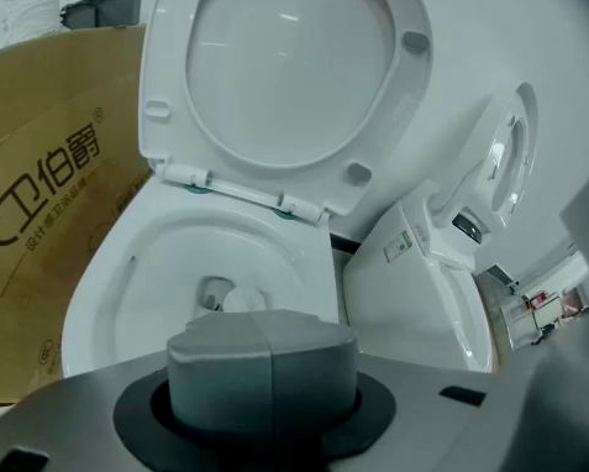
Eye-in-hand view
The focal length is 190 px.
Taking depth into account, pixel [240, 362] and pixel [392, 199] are 0.798 m apart.
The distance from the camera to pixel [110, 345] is 0.139 m.
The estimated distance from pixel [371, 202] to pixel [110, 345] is 0.831 m.
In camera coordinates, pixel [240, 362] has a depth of 0.048 m.
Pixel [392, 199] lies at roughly 0.715 m from the camera.
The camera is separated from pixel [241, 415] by 0.045 m.
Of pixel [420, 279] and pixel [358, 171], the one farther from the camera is pixel [420, 279].
